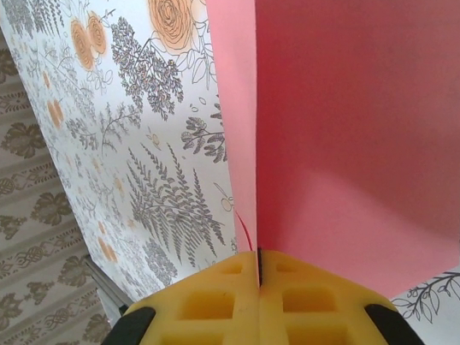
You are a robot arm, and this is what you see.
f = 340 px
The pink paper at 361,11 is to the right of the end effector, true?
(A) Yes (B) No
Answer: A
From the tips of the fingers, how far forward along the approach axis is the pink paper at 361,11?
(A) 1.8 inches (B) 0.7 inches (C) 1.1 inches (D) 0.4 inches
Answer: C
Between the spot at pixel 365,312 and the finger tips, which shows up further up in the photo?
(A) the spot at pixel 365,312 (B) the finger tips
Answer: B
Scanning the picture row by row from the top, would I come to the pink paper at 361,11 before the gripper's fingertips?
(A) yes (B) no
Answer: A
